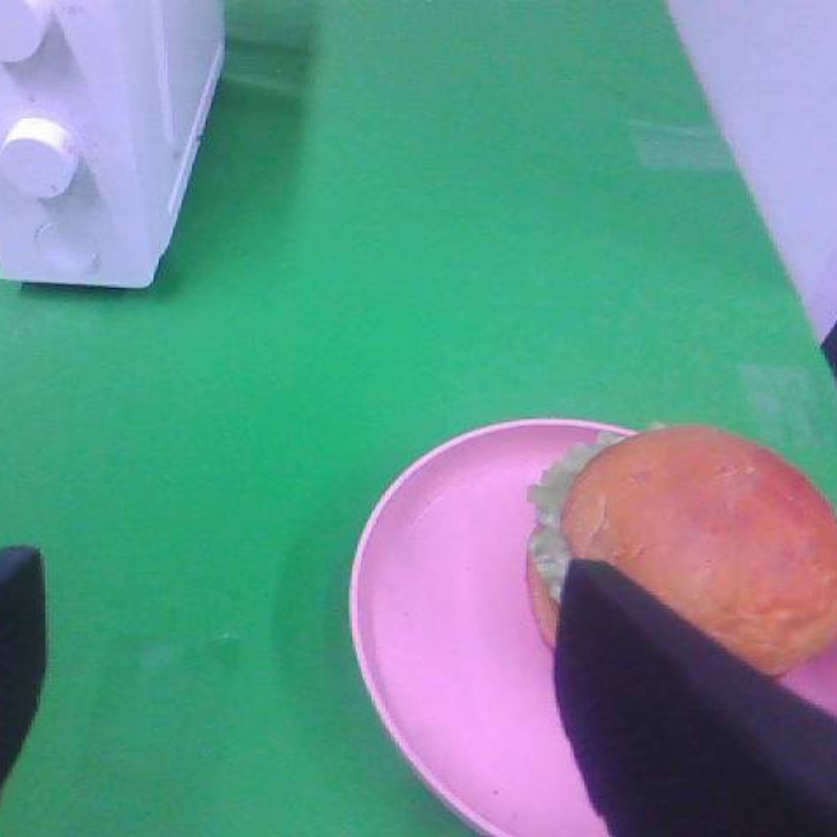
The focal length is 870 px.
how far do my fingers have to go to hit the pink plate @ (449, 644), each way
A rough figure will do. right by 7 centimetres / down by 17 centimetres / forward by 22 centimetres
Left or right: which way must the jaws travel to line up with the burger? right
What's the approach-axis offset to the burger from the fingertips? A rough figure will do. roughly 17 centimetres
